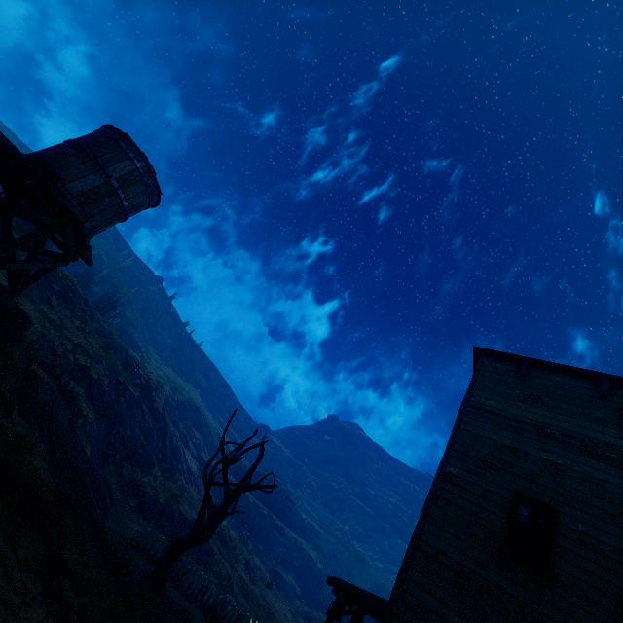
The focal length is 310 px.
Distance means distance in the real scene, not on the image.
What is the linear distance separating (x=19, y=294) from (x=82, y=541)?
6.90 meters

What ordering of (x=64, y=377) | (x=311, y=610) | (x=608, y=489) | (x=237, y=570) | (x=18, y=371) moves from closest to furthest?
(x=608, y=489) < (x=18, y=371) < (x=64, y=377) < (x=237, y=570) < (x=311, y=610)

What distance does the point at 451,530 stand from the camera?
22.9 ft

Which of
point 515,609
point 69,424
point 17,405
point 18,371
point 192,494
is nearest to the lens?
point 515,609

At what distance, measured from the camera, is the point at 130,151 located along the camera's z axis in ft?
30.5

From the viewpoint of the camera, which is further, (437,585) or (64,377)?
(64,377)

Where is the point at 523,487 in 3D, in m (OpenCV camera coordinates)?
(4.89, 4.05, 7.19)

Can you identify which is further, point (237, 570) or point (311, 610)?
point (311, 610)

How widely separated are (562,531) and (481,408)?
3.06 m

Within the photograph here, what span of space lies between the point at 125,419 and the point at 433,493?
67.9 ft

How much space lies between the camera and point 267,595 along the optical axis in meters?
24.6

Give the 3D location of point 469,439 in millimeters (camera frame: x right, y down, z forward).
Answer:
(4229, 3422, 8328)

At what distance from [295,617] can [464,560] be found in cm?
3020

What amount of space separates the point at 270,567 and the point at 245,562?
1854 centimetres

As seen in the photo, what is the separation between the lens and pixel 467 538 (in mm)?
6766

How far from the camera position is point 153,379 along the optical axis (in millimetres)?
31953

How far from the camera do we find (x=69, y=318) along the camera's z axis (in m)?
20.3

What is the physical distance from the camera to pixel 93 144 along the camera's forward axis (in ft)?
29.2

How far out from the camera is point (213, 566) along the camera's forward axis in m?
20.0

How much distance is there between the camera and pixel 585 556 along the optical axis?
603cm

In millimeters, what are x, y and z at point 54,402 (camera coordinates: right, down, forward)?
(-8098, 2863, 9797)

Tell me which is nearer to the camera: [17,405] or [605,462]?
[605,462]

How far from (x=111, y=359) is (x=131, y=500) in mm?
10224
